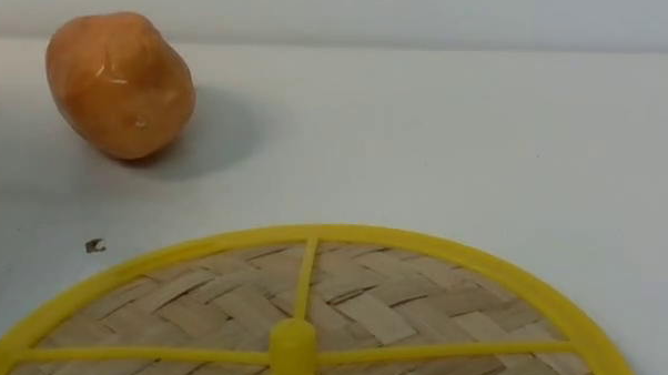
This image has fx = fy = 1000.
Is there an orange potato-like toy in this image? True or false?
True

